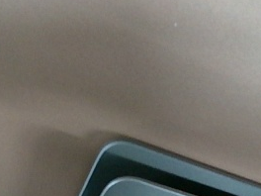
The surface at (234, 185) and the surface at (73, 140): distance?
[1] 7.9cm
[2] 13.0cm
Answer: [1]
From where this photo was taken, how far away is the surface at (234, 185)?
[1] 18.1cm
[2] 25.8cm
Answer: [1]
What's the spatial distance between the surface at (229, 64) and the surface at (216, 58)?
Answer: 0.7cm
